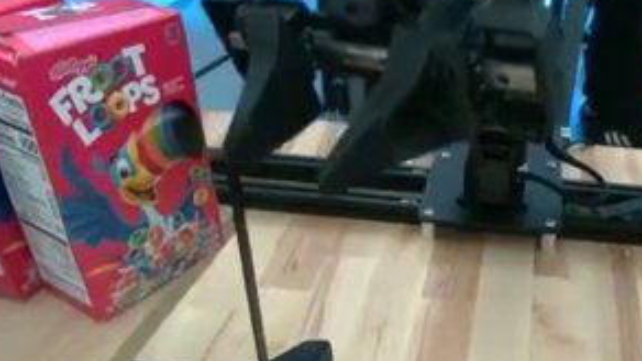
Check whether the point at x=561, y=86 lies at a greater depth than the point at x=511, y=344. Write 1 for yes and 0 for no. 0
For the point at x=557, y=315 and the point at x=473, y=102, whose distance to the camera is larger? point at x=557, y=315
How far off is the point at x=465, y=214 from whoever took this picture, in mm? Just the number. 635
Which is further into the scene, the point at x=508, y=335 or the point at x=592, y=71? point at x=592, y=71
